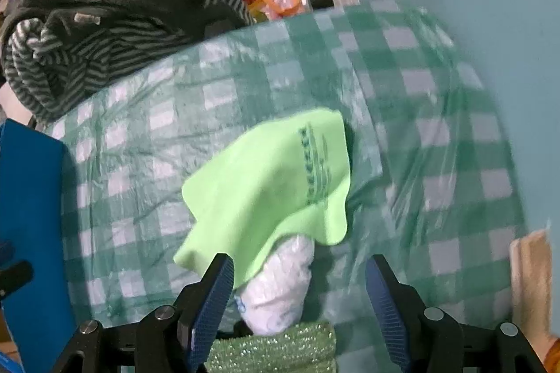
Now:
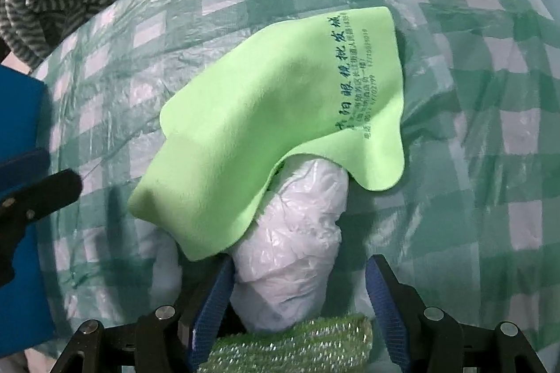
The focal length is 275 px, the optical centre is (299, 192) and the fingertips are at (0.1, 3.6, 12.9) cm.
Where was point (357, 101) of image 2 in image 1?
[318, 187]
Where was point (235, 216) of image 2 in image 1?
[248, 265]
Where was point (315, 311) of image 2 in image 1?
[297, 320]
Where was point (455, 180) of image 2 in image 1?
[385, 232]
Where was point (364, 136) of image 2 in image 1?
[324, 208]
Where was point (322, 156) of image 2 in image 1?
[300, 232]
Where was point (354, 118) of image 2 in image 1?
[317, 196]
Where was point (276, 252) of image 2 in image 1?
[278, 286]
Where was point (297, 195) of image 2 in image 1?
[288, 254]
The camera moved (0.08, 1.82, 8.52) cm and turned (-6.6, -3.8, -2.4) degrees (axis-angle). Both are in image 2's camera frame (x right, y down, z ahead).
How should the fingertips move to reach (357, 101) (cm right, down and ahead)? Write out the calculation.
Match in image 1: (318, 187)
Lens distortion: too large to triangulate
Estimated depth ≈ 13.6 cm
Right of the camera ≈ 3.0 cm
Down from the camera ≈ -4.8 cm
From the fingertips = (right, down, depth) - fingertips = (3.0, -4.8, 13.6) - (0.1, 3.6, 12.9) = (2.9, -8.4, 0.7) cm
Would closing now pinch that exact spot? no
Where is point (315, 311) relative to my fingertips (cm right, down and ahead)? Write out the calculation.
Match in image 1: (297, 320)
Lens distortion: too large to triangulate
Estimated depth ≈ 12.0 cm
Right of the camera ≈ 0.7 cm
Down from the camera ≈ 5.6 cm
From the fingertips = (right, down, depth) - fingertips = (0.7, 5.6, 12.0) - (0.1, 3.6, 12.9) = (0.6, 2.0, -0.9) cm
Would closing now pinch that exact spot? maybe
